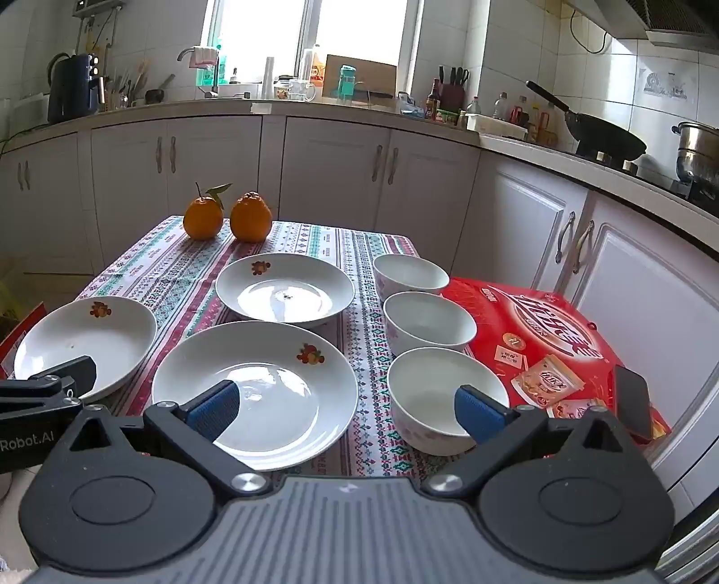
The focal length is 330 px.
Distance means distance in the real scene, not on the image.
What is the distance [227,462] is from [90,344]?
1.186ft

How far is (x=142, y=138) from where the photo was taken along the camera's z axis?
961mm

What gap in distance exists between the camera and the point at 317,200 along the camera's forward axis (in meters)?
1.206

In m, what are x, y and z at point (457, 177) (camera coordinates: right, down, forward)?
(0.427, -0.511, 1.193)

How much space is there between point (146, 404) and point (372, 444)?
0.688 feet

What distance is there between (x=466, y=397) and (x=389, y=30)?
1.896m

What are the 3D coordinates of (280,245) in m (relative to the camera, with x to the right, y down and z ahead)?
(-0.125, -0.117, 0.603)

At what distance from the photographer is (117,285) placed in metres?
0.414

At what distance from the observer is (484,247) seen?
3.750 ft

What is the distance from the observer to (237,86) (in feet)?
4.276

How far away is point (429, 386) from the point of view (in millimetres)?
309

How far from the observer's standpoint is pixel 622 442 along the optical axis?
57mm

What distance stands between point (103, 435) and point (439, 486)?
0.261 ft

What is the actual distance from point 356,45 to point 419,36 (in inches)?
12.97

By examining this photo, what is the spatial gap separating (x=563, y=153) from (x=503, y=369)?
0.641 meters

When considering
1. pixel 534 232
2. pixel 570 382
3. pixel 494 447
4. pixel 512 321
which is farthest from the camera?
pixel 534 232

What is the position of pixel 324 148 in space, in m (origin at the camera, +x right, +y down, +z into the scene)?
(-0.085, -0.571, 1.097)

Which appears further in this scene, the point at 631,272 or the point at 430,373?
the point at 631,272

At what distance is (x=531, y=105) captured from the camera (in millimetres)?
1184

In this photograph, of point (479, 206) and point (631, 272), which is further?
point (479, 206)

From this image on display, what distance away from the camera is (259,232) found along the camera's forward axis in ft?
1.895

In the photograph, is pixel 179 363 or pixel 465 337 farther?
pixel 465 337

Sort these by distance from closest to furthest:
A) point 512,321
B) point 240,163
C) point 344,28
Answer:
point 512,321, point 240,163, point 344,28
